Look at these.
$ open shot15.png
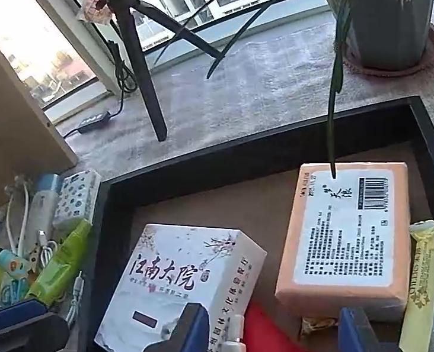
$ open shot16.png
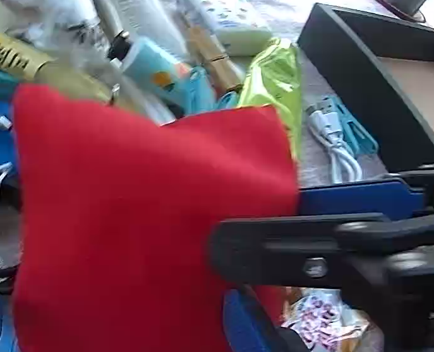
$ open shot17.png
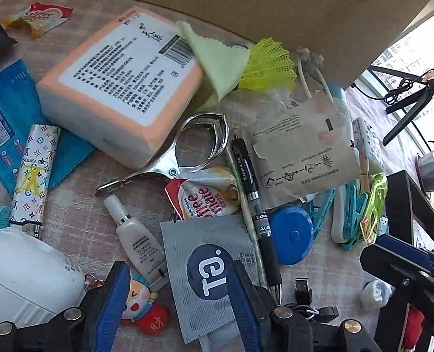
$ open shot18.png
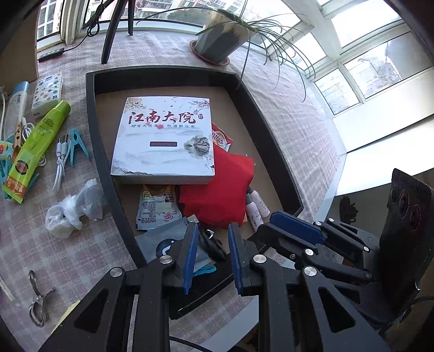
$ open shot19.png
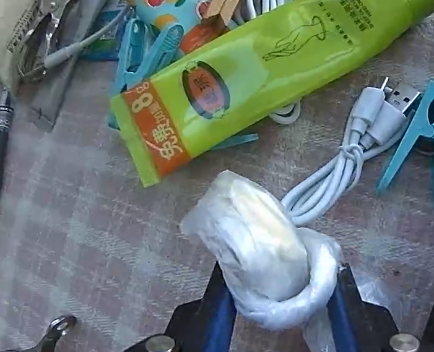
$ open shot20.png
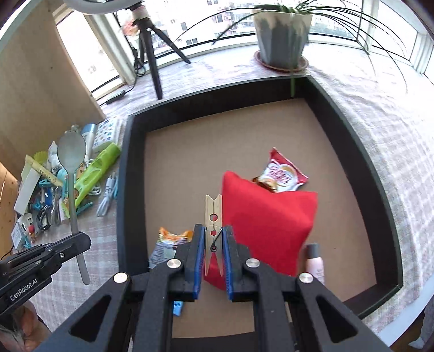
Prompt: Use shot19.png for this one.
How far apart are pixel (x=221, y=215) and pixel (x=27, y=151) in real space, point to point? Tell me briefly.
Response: Roughly 7.1 inches.

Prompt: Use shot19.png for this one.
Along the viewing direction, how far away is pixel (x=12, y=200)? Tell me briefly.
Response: Close to 8.8 inches.

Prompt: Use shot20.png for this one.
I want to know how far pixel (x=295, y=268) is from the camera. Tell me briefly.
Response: Roughly 5.4 inches.

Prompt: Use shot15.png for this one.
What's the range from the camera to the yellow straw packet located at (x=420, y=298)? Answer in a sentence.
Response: I'd estimate 7.3 inches.

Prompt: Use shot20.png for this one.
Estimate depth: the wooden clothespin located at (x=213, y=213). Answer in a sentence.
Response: The wooden clothespin located at (x=213, y=213) sits about 5.0 inches away.

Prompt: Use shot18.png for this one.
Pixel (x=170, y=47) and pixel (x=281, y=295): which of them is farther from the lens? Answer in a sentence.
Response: Pixel (x=170, y=47) is further away.

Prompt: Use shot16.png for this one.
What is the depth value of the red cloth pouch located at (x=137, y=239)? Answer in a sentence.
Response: The depth is 4.6 inches.

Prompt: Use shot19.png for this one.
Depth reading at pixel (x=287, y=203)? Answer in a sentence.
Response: It's roughly 5.9 inches from the lens.

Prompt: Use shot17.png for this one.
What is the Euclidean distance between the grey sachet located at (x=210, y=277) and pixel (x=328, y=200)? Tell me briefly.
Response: Roughly 5.2 inches.

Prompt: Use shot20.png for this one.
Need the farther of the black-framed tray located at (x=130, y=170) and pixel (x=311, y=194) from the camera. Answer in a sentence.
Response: I'd go with the black-framed tray located at (x=130, y=170).

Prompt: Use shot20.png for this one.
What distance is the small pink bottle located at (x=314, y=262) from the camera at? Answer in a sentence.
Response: The small pink bottle located at (x=314, y=262) sits about 5.9 inches away.

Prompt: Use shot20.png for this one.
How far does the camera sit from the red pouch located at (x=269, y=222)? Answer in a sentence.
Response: Its depth is about 5.9 inches.

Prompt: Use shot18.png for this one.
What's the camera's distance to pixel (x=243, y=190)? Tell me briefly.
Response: Roughly 9.5 inches.

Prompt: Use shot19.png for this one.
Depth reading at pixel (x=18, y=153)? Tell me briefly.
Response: Close to 9.1 inches.

